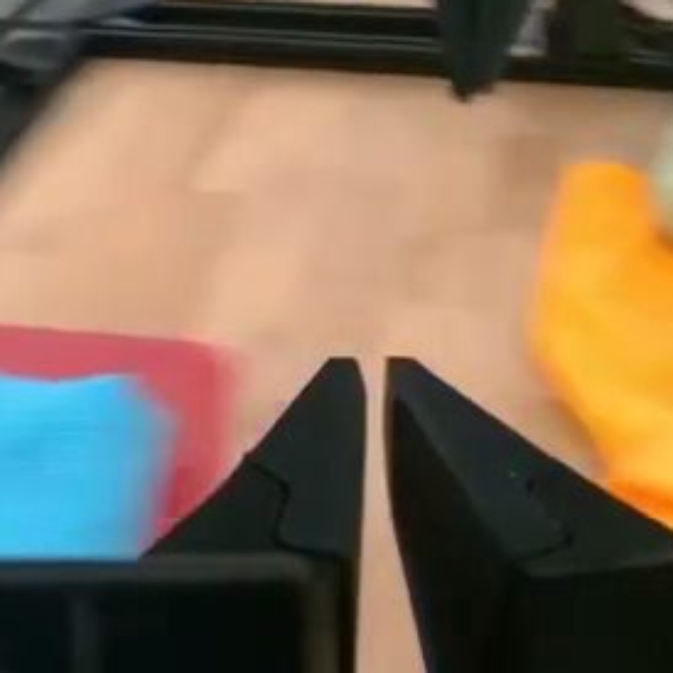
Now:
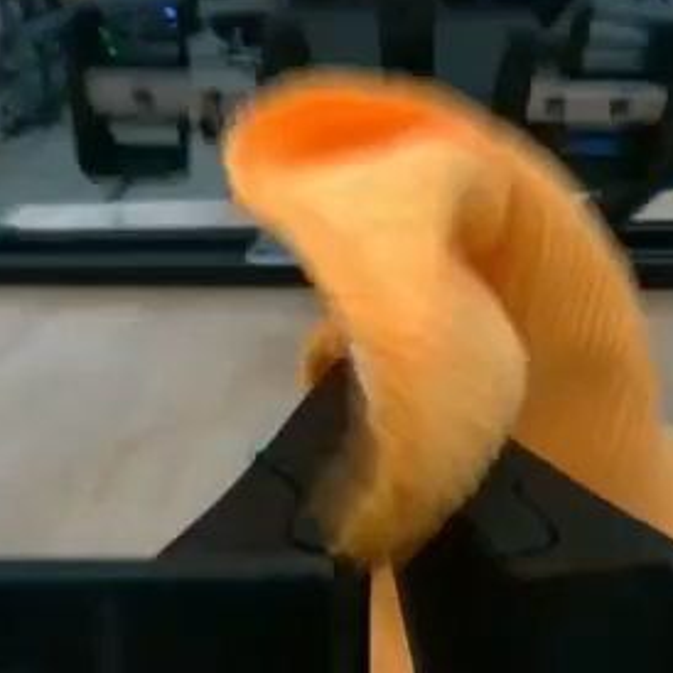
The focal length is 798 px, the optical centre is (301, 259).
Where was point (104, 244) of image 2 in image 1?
[275, 20]
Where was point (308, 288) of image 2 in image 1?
[523, 82]
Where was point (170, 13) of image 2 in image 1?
moved
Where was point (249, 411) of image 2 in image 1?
[528, 214]
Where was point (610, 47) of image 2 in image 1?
out of view
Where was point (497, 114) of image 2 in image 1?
out of view
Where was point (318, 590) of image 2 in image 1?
on the gripper
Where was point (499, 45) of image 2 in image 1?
out of view
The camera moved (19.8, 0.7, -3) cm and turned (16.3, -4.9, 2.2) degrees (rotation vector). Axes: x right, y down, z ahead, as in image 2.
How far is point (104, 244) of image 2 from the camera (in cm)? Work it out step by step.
Match in image 1: (275, 20)
Lens distortion: small
Without the rotation = (275, 20) rotated by (-16.3, 4.9, -2.2) degrees = (339, 254)
Parallax in x = 339 − 104 = 235 px
Pixels from centre = 339 − 301 = 38 px
Depth = (focal length × move right − pixels from centre × move ahead) / parallax = (798 × 19.8 − 38 × (-3)) / 235 = (15800.4 − (-114)) / 235 = 15914.4 / 235 = 67.7 cm
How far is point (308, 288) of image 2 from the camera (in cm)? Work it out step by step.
Match in image 1: (523, 82)
Lens distortion: small
Without the rotation = (523, 82) rotated by (-16.3, 4.9, -2.2) degrees = (590, 301)
Parallax in x = 590 − 308 = 282 px
Pixels from centre = 590 − 301 = 289 px
Depth = (focal length × move right − pixels from centre × move ahead) / parallax = (798 × 19.8 − 289 × (-3)) / 282 = (15800.4 − (-867)) / 282 = 16667.4 / 282 = 59.1 cm
